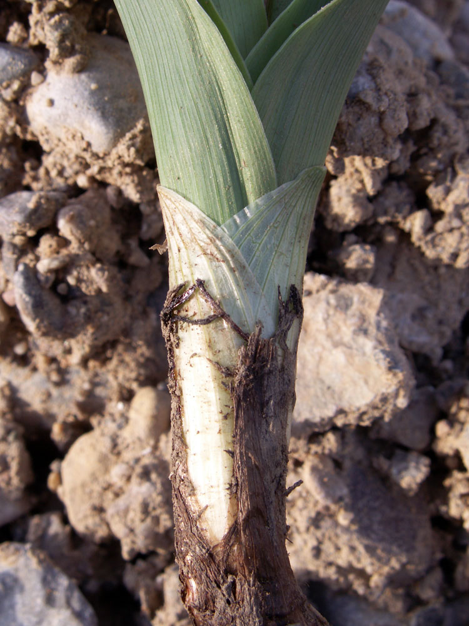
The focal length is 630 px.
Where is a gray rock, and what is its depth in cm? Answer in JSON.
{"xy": [347, 358], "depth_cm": 12.8}
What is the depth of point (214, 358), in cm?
10.3
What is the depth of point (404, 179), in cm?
14.2
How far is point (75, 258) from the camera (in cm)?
13.1
